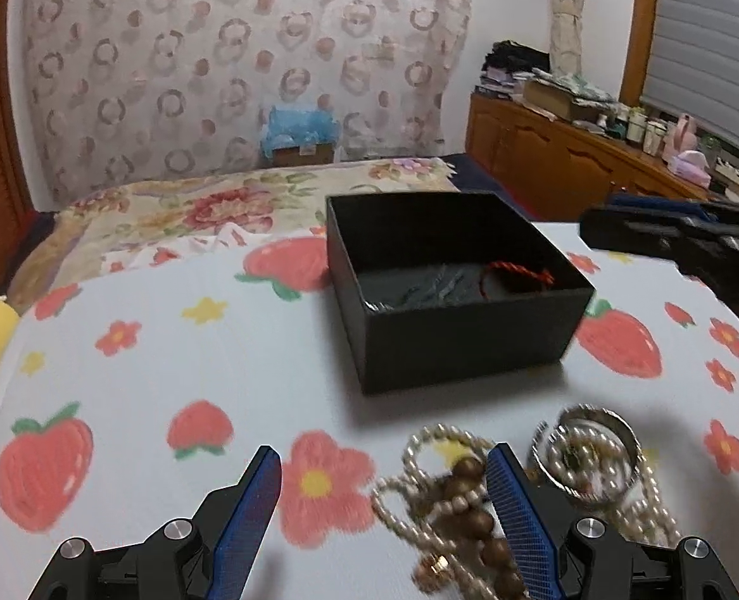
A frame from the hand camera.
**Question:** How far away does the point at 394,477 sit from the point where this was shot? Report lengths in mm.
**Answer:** Approximately 160mm

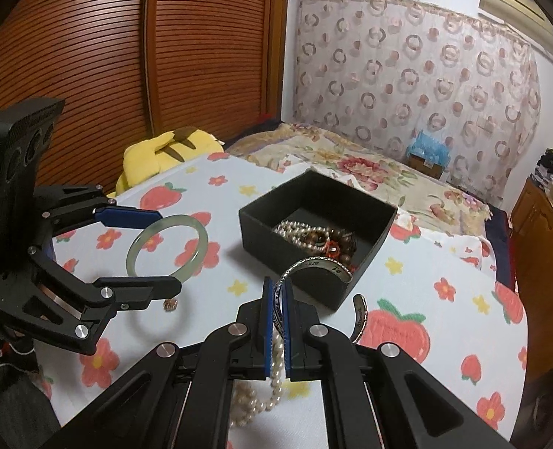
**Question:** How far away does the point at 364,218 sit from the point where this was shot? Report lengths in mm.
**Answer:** Approximately 268mm

